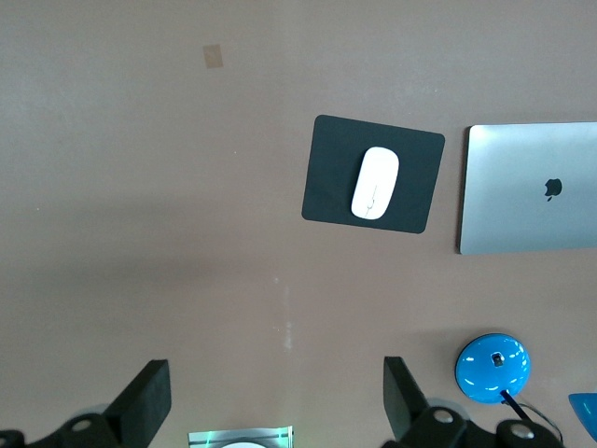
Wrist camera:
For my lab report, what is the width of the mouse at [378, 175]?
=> Approximately 5.8 cm.
